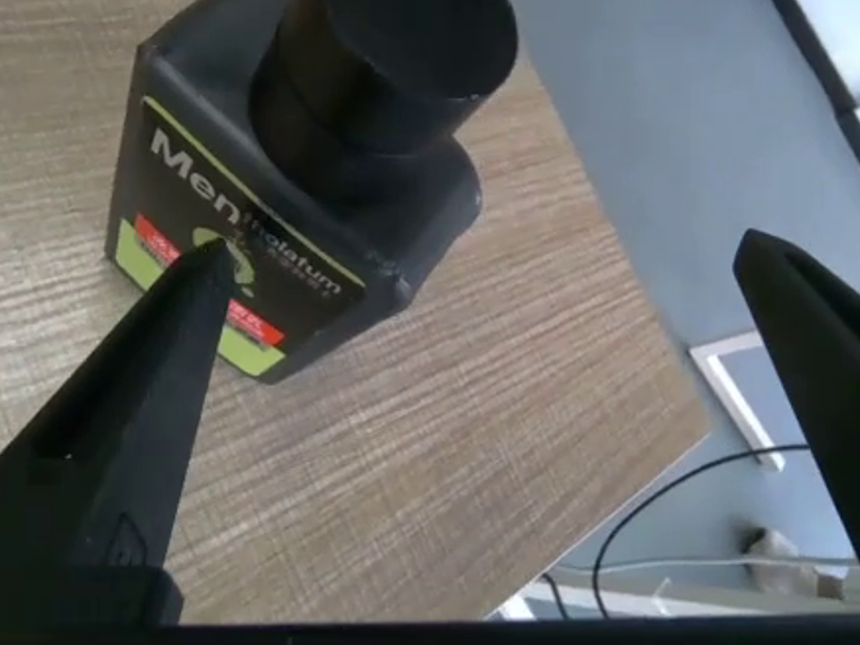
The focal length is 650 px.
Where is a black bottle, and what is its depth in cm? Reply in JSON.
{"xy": [311, 83], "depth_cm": 9.0}
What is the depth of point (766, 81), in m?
2.500
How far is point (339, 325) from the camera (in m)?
0.133
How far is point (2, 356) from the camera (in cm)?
16.5
